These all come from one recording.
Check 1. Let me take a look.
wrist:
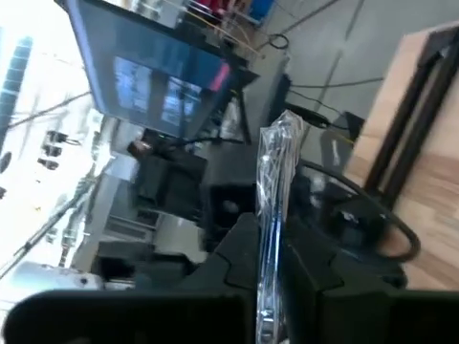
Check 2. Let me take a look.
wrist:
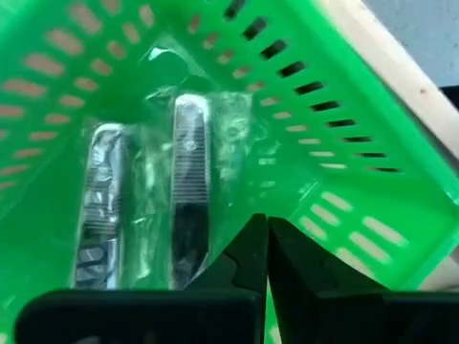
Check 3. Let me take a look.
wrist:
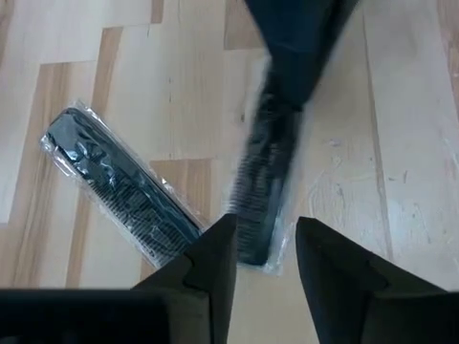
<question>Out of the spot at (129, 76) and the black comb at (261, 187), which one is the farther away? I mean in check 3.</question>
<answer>The spot at (129, 76)</answer>
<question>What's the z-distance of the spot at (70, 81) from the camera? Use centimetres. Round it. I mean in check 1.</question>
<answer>Approx. 391 cm</answer>
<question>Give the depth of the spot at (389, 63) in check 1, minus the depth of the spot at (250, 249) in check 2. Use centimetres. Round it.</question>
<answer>195 cm</answer>
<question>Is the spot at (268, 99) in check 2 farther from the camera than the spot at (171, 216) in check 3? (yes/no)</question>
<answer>No</answer>
